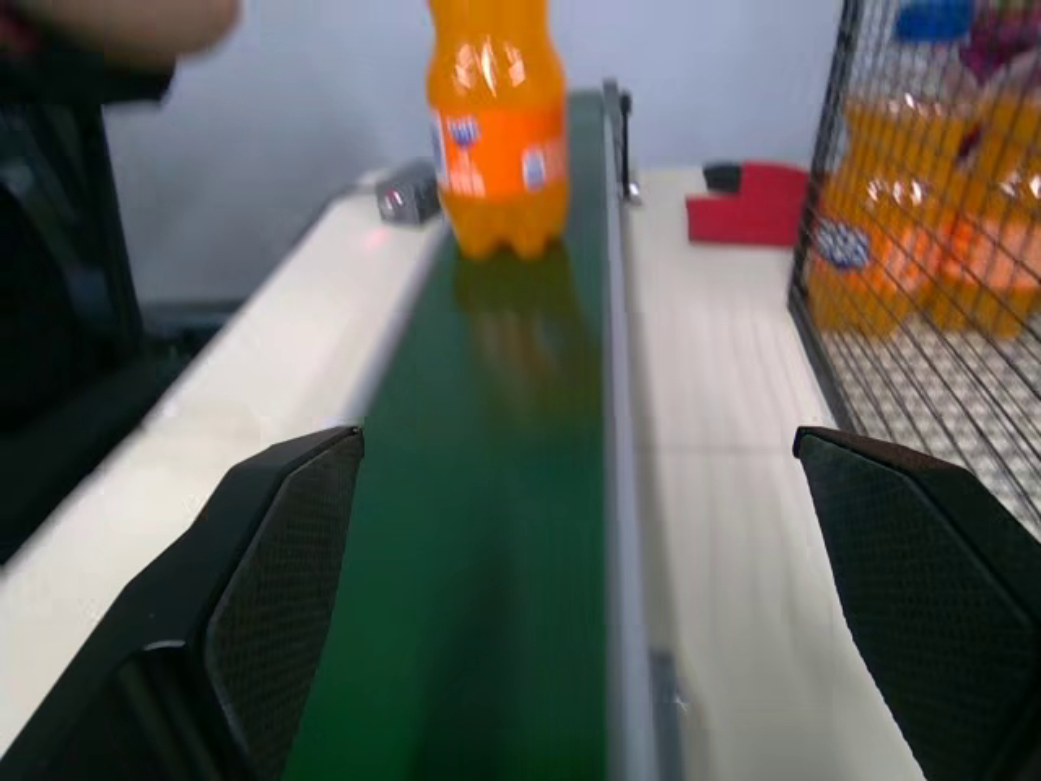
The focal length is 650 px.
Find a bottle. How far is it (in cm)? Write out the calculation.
Pixel: (496, 140)
Edge pixels: (435, 129), (565, 129)
Apparent size = 565 - 435 = 130 px
Actual size: about 5.8 cm
Depth = focal length * actual size / apparent size = 650 * 5.8 / 130 = 29.0 cm
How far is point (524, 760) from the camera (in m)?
0.12
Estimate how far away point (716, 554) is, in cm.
24.2
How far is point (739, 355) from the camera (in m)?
0.35
